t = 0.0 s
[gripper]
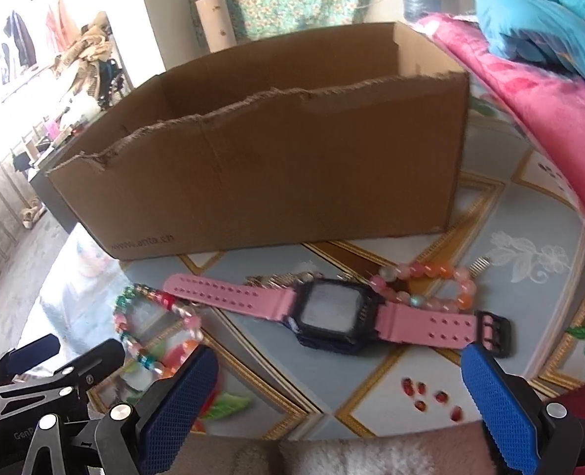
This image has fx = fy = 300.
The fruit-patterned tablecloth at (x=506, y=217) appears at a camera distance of 17.5 cm.
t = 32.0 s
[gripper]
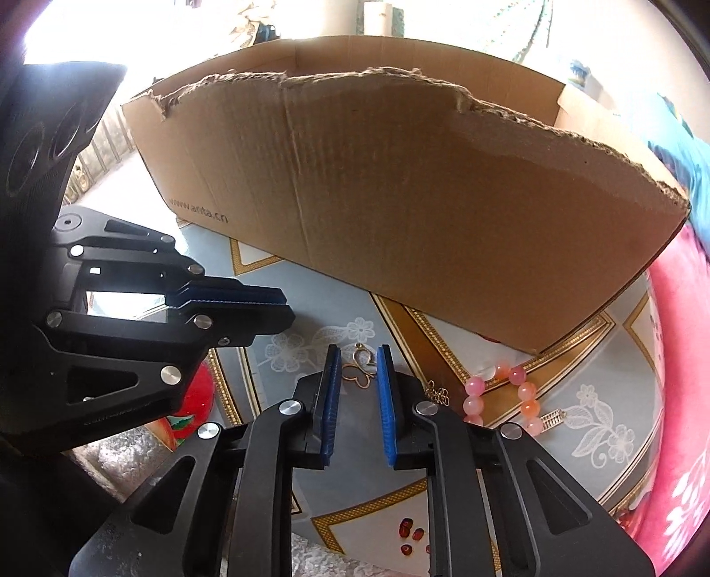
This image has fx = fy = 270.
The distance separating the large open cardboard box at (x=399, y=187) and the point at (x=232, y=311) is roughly 7.6 cm.
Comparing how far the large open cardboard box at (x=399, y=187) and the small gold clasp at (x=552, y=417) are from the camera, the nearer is the large open cardboard box.
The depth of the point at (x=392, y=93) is 5.7 cm.
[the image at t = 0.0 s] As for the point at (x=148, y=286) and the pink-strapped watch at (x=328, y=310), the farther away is the point at (x=148, y=286).
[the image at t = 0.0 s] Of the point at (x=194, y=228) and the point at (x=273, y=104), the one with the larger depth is the point at (x=194, y=228).
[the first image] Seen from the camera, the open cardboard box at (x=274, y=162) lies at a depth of 16.7 cm.
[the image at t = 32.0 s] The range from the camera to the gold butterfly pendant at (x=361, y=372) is 12.4 cm.
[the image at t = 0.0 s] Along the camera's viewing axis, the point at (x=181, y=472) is 13.9 cm out.
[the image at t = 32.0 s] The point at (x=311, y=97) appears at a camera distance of 6.6 cm.
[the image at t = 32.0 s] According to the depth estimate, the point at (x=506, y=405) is 11.3 cm from the camera.
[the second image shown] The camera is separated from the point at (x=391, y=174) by 8.1 cm.
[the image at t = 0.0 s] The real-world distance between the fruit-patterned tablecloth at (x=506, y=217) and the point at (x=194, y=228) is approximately 22.5 cm.
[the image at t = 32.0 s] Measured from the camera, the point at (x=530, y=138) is 5.1 cm away.
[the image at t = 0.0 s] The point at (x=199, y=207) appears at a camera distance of 20.0 cm.
